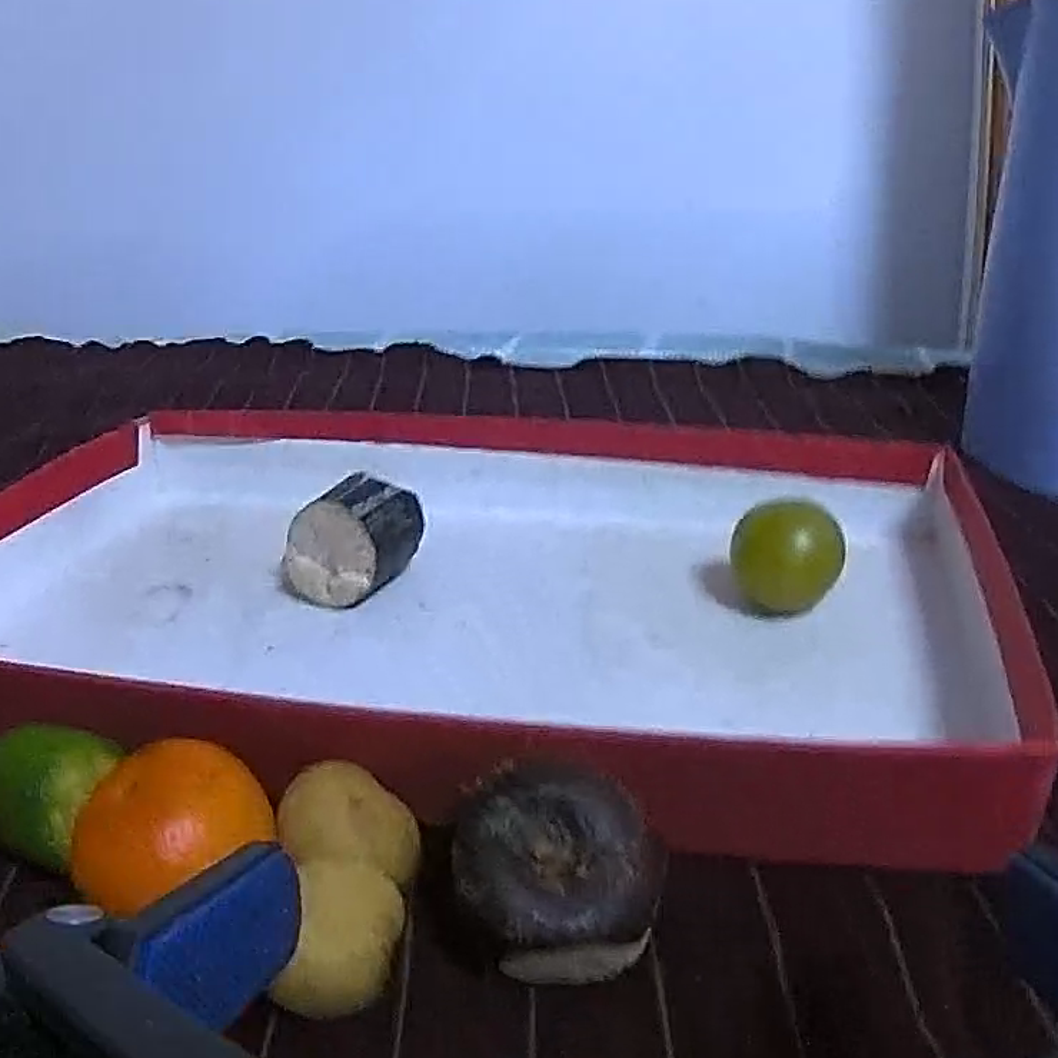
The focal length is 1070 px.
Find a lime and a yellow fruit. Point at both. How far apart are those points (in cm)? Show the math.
Lime: at (785, 552), depth ≈ 30.4 cm
Yellow fruit: at (340, 809), depth ≈ 19.7 cm
Gap across the image ≈ 11.2 cm
Depth gap = 30.4 − 19.7 = 10.7 cm
Distance = √(gap across the image² + depth gap²) = √(11.2² + 10.7²) = 15.5 cm
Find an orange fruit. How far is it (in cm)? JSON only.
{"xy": [182, 804], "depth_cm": 18.3}
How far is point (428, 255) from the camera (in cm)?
93.7
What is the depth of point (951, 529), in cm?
33.4
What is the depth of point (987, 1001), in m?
0.18
